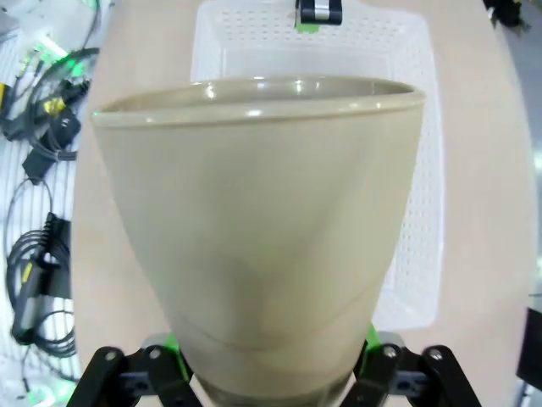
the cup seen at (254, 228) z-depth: 2in
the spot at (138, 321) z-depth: 12in
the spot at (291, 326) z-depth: 3in
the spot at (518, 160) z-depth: 12in
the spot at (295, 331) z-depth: 3in
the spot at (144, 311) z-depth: 12in
